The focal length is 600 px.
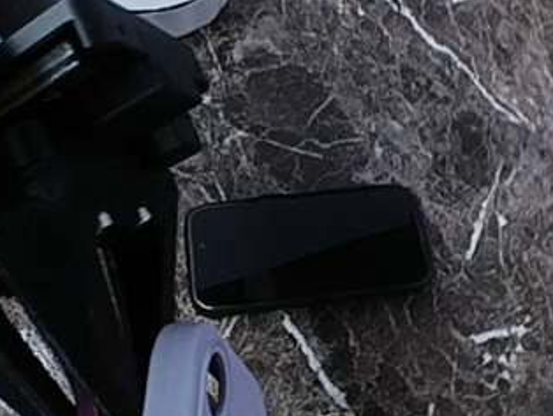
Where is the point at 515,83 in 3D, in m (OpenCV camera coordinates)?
(0.195, -0.102, 0.461)

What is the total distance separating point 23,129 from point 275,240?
27.0cm

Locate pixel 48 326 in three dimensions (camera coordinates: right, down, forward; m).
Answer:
(-0.048, 0.025, 0.118)

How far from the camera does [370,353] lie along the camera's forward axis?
0.35 meters

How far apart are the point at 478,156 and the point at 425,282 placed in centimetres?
11.6

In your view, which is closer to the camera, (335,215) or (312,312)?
(312,312)

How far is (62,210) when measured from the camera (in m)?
0.11

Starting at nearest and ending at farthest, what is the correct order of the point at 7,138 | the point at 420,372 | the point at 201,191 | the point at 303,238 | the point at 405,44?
the point at 7,138
the point at 420,372
the point at 303,238
the point at 201,191
the point at 405,44

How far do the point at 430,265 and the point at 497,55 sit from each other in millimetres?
216

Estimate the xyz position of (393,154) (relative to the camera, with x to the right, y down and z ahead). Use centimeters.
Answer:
(8.3, -3.8, 42.2)

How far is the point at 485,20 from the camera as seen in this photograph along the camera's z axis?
50.0 cm

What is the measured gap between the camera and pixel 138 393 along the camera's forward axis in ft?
0.42

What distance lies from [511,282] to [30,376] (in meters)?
0.32

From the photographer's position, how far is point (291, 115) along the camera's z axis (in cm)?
43.9

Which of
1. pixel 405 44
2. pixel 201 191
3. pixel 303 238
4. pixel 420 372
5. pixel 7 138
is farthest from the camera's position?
pixel 405 44

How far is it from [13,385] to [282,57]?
0.39m

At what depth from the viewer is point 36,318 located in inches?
4.66

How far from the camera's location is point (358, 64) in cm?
46.8

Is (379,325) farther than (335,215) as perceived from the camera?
No

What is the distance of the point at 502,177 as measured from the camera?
0.41m

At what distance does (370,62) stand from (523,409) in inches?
11.14

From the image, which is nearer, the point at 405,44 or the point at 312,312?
the point at 312,312

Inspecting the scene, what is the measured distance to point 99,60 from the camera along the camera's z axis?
0.12 metres
